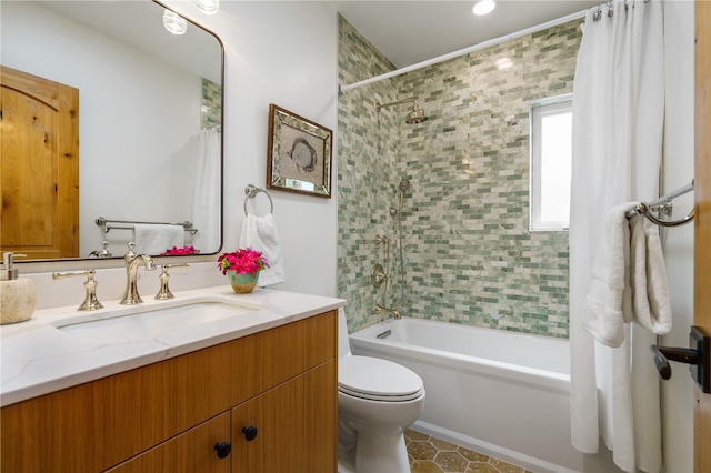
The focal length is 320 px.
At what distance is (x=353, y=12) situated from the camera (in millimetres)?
2152

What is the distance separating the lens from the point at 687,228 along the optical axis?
3.48 feet

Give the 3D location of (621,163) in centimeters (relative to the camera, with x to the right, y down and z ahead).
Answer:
(114, -31, 138)

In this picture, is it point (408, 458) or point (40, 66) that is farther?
point (408, 458)

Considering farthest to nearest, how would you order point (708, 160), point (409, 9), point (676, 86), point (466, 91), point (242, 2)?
point (466, 91), point (409, 9), point (242, 2), point (676, 86), point (708, 160)

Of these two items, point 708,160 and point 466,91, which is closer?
point 708,160

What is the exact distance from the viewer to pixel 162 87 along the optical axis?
4.02 ft

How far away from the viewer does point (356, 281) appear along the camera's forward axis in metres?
2.34

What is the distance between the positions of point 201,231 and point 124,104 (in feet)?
1.68

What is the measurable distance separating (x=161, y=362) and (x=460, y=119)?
8.43ft

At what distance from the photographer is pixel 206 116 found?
4.42 ft

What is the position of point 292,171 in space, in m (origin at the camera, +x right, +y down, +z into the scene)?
(-0.35, -0.36, 1.78)

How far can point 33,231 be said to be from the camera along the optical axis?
918mm

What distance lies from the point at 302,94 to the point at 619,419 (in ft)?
7.03

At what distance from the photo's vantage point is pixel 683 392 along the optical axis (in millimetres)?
1077

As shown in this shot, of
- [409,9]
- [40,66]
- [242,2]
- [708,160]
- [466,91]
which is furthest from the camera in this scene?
[466,91]

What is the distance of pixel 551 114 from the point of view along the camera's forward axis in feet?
7.68

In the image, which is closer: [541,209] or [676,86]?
[676,86]

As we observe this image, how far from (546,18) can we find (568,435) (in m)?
2.58

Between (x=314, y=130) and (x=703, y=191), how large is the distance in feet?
5.64

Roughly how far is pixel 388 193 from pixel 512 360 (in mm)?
1572

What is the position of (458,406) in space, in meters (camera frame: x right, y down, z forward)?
(0.59, 0.97, 1.84)

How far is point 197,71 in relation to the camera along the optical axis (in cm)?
133
